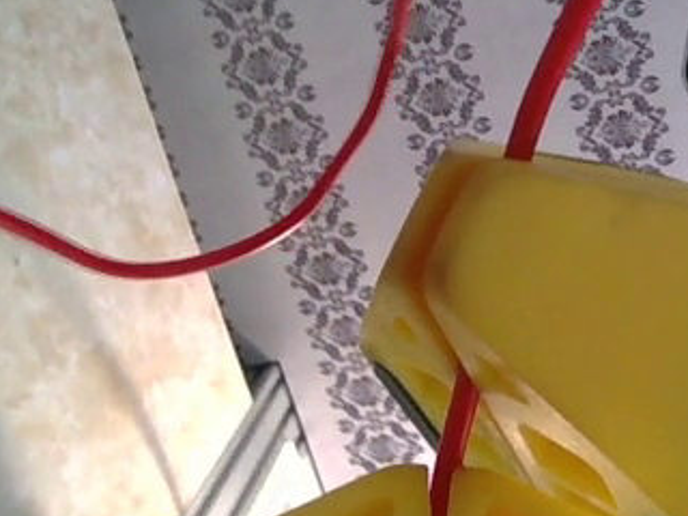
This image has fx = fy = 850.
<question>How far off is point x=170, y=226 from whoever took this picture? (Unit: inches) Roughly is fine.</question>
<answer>About 25 in.</answer>
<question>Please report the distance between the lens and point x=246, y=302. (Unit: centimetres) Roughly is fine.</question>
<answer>About 76 cm from the camera.</answer>
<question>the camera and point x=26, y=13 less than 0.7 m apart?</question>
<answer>Yes.</answer>
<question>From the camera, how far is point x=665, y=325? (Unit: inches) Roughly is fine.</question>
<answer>I'd say 3 in.</answer>
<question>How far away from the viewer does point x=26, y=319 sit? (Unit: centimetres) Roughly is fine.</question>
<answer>47 cm.</answer>
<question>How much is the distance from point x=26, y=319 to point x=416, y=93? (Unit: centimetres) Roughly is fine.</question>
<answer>Straight line: 34 cm.</answer>
